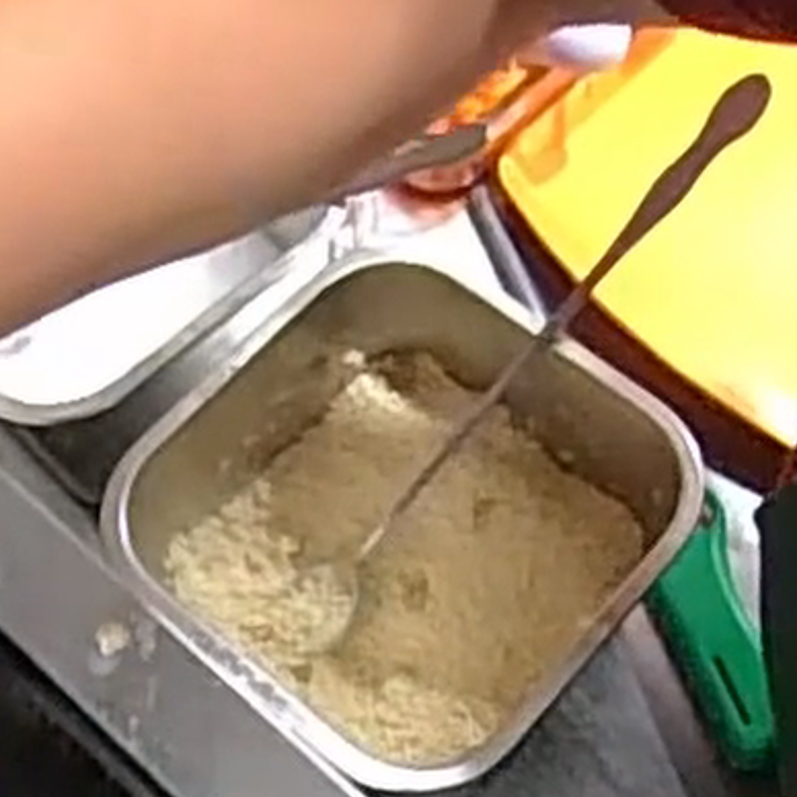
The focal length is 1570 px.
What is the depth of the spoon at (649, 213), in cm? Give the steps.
Opposite edges: (749, 75), (312, 618)
Actual span across the line of sight ≈ 23.5 cm
Apparent span = sqrt((749 - 312)^2 + (618 - 75)^2) = 697 px
Depth = focal length * actual span / apparent span = 1570 * 23.5 / 697 = 52.9 cm
